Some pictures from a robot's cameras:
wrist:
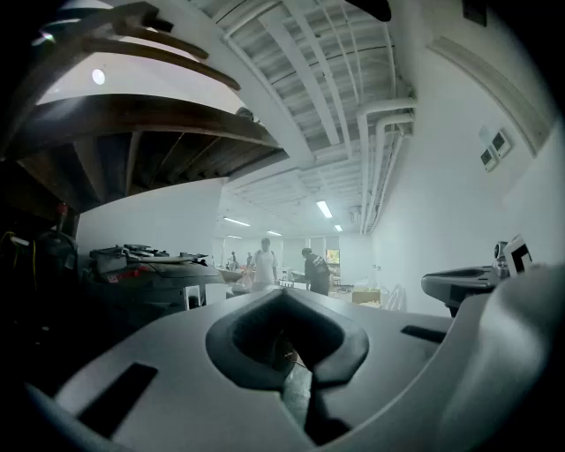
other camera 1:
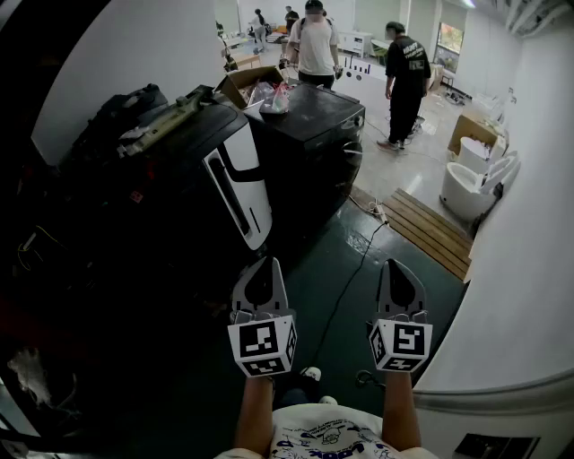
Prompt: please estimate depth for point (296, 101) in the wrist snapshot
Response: Around 1.12 meters.

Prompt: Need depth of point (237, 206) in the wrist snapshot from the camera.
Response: Maybe 3.95 meters.

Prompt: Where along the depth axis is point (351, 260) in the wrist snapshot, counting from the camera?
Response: Somewhere near 5.45 meters.

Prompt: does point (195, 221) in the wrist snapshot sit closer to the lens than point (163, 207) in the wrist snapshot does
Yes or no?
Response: No.

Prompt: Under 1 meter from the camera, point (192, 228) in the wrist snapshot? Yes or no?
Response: No.

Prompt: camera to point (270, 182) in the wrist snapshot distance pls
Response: Close to 2.75 meters.

